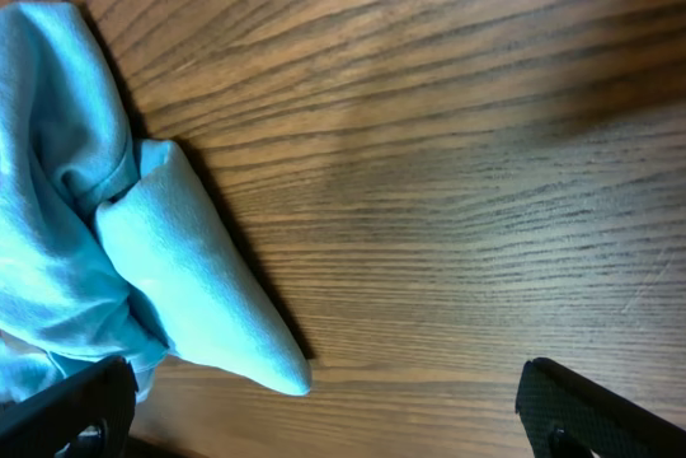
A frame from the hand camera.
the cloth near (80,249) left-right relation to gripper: left
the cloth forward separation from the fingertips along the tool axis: 3.5 in
